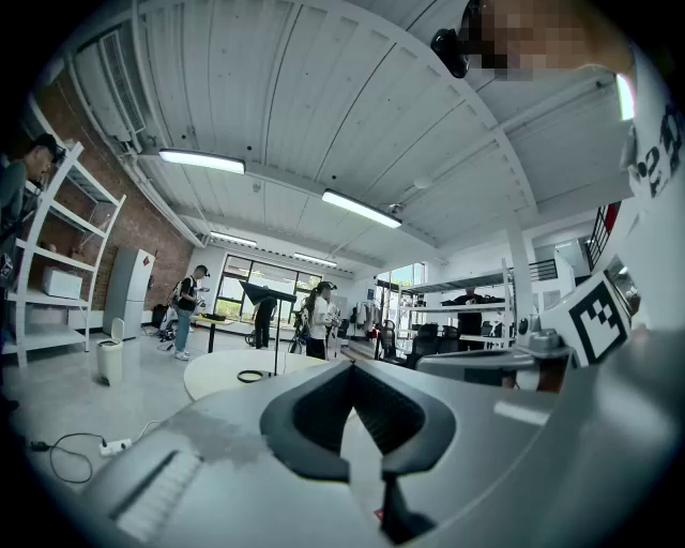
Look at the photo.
What is the distance between the camera and the lamp near (263, 293)?
0.70 metres
How far from the camera would you say the point at (289, 321) is?
4.98 metres
Where along the depth axis is the point at (483, 240), counting from the camera?
2.09 metres
For this image, determine the depth of the point at (345, 248).
3.88 metres
Check the photo: how much farther is the point at (299, 240) than the point at (371, 233)?
0.49 metres
